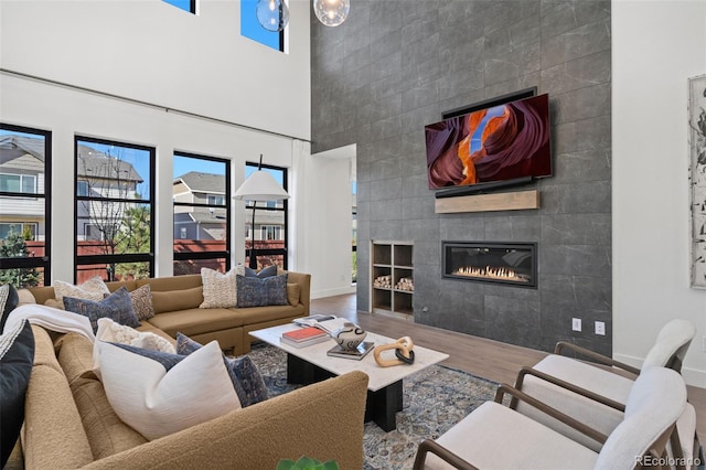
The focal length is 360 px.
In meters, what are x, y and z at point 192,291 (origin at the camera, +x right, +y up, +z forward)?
(-1.61, -0.57, 3.62)

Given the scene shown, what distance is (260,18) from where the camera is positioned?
235 cm

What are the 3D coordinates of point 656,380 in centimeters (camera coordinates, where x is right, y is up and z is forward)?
(97, -47, 116)

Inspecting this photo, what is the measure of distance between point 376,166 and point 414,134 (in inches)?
28.1

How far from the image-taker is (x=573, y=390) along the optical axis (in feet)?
5.09

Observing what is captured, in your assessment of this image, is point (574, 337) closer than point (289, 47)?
Yes

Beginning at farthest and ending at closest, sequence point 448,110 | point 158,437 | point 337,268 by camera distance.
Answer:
1. point 337,268
2. point 448,110
3. point 158,437

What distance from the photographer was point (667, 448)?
1260 mm

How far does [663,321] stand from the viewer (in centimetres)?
283

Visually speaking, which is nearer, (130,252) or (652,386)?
(652,386)

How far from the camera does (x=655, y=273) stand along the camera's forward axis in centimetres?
286

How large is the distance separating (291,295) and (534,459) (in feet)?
9.53

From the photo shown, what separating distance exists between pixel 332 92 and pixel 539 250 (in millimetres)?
3933

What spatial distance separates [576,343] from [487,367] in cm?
89

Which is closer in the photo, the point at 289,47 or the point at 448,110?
the point at 448,110

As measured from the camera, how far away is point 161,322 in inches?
121

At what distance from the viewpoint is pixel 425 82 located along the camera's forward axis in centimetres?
448

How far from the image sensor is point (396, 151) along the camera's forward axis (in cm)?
479

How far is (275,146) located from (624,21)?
4.51 meters

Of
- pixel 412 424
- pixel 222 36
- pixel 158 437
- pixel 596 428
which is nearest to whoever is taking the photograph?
pixel 158 437

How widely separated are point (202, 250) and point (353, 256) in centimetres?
295

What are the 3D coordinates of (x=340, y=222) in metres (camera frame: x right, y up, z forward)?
(-0.23, 0.23, 6.66)

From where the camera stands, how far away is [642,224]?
292 cm
